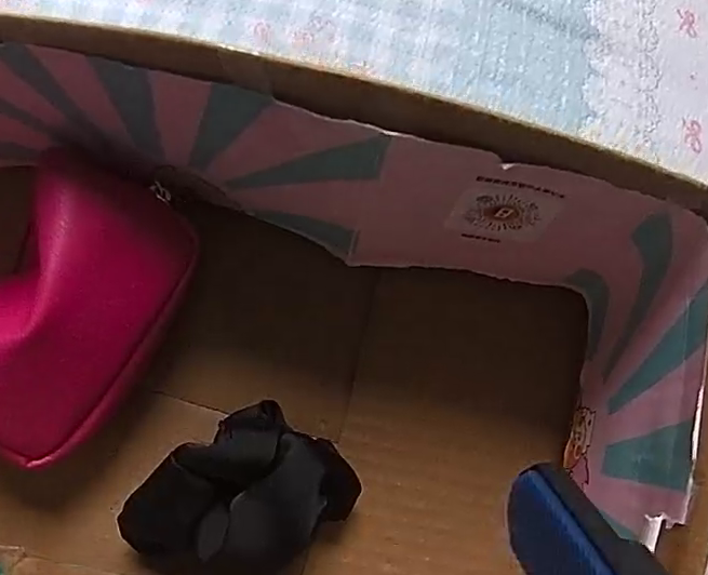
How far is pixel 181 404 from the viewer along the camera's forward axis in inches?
8.87

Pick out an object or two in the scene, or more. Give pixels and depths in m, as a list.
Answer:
- black scrunchie (240,505): 0.186 m
- pink zip pouch (62,321): 0.183 m

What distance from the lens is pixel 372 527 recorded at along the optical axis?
0.222 meters

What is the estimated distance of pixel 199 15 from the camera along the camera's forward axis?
0.262 m

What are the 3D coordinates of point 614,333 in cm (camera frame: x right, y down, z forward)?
(8.9, 1.5, 21.3)

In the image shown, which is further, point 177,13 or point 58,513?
point 177,13

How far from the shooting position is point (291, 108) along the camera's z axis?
0.160m

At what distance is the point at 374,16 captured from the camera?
267 millimetres

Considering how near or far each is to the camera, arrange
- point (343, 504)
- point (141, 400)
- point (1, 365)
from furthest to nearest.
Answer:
point (141, 400) → point (343, 504) → point (1, 365)

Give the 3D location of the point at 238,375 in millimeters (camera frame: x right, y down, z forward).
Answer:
(-40, 31, 229)

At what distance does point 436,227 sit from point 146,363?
0.362 feet

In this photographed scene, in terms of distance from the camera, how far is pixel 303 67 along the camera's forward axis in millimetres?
152

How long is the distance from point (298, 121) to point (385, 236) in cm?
5.8

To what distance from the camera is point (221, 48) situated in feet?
0.496

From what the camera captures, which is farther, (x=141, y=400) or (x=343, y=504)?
(x=141, y=400)

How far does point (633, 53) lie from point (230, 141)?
0.198 metres

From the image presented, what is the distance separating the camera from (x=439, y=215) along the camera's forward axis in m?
0.194

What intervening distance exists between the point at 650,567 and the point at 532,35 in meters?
0.242
